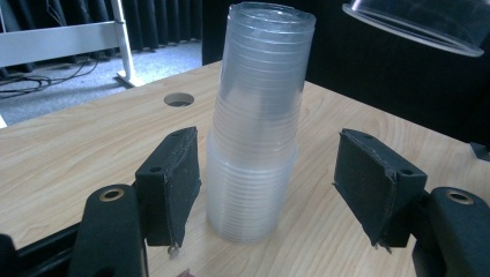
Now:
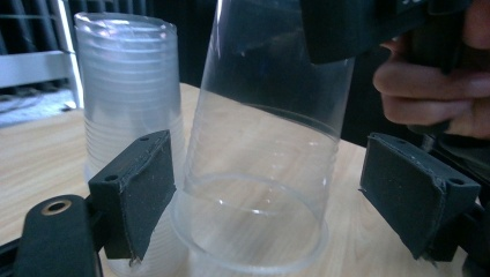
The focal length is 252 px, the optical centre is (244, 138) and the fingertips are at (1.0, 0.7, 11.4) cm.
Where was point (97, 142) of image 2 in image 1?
[225, 120]
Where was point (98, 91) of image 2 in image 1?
[237, 76]
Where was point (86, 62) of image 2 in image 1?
[231, 49]
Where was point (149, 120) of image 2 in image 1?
[274, 107]
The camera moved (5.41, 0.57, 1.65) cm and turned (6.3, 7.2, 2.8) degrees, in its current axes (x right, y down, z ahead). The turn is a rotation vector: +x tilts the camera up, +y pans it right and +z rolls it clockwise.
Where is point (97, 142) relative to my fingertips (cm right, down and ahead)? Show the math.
In image 1: (225, 120)
Lens distortion: small
Without the rotation = (225, 120) rotated by (-6.3, -7.2, -2.8) degrees = (193, 149)
Disparity in x = 193 - 97 = 96 px
Pixels from centre = 193 - 244 = -51 px
Depth = (focal length · move right - pixels from centre · move ahead) / disparity = (252 · 5.41 - (-51) · 1.65) / 96 = (1363.32 - (-84.15)) / 96 = 1447.47 / 96 = 15.1 cm
Right of the camera = (x - centre x) · depth / focal length = (97 - 244) · 15.1 / 252 = -8.8 cm
Down from the camera = (y - centre y) · depth / focal length = (142 - 138) · 15.1 / 252 = 0.2 cm
Offset = (right, down, depth) - fingertips = (-8.8, 0.2, 15.1) - (1.0, 0.7, 11.4) = (-9.8, -0.5, 3.7) cm
Between the fingers? no
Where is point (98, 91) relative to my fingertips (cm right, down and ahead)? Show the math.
In image 1: (237, 76)
Lens distortion: small
Without the rotation = (237, 76) rotated by (-6.3, -7.2, -2.8) degrees = (203, 105)
Disparity in x = 203 - 98 = 105 px
Pixels from centre = 203 - 244 = -41 px
Depth = (focal length · move right - pixels from centre · move ahead) / disparity = (252 · 5.41 - (-41) · 1.65) / 105 = (1363.32 - (-67.65)) / 105 = 1430.97 / 105 = 13.6 cm
Right of the camera = (x - centre x) · depth / focal length = (98 - 244) · 13.6 / 252 = -7.9 cm
Down from the camera = (y - centre y) · depth / focal length = (91 - 138) · 13.6 / 252 = -2.5 cm
Offset = (right, down, depth) - fingertips = (-7.9, -2.5, 13.6) - (1.0, 0.7, 11.4) = (-8.9, -3.2, 2.2) cm
Between the fingers? no
